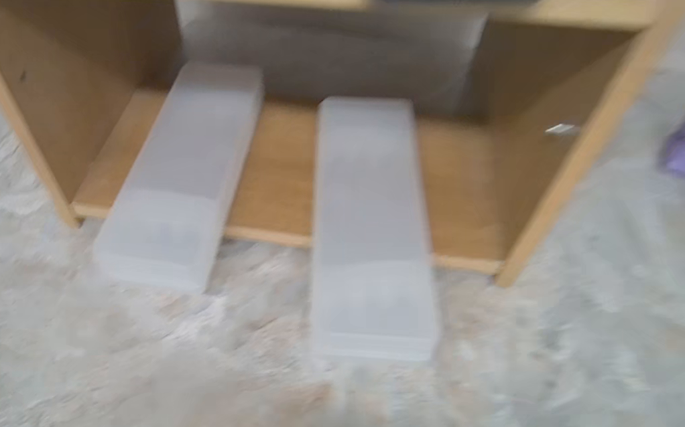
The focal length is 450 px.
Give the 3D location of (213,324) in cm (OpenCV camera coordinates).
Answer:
(-8.6, 6.9, 28.3)

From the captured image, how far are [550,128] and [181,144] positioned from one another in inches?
9.26

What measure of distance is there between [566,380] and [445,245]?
0.10m

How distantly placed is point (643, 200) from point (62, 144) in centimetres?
43.2

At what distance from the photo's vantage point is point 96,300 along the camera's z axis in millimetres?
287

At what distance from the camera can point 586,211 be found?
36.7cm

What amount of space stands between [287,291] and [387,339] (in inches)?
3.53

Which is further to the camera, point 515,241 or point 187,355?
point 515,241

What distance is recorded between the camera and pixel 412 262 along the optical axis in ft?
0.89

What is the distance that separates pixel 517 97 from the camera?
1.103 ft

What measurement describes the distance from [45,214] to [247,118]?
0.17 metres

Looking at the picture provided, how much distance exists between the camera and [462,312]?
0.30 m

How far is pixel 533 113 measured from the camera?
1.000ft

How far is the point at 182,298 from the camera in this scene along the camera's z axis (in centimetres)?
29.3

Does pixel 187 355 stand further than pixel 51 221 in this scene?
No

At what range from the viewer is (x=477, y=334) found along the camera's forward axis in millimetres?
293

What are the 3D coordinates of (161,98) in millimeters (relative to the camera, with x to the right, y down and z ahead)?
(-162, -93, 395)

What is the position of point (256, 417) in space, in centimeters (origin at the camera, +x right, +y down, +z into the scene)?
(-5.1, 11.2, 24.6)

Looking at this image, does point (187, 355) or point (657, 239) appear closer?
point (187, 355)

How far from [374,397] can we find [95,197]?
0.24m

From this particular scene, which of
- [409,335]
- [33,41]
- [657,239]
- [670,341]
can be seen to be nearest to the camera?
[409,335]

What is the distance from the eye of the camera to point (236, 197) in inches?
12.82

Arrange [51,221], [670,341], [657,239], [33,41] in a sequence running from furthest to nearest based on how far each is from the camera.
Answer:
1. [657,239]
2. [51,221]
3. [670,341]
4. [33,41]
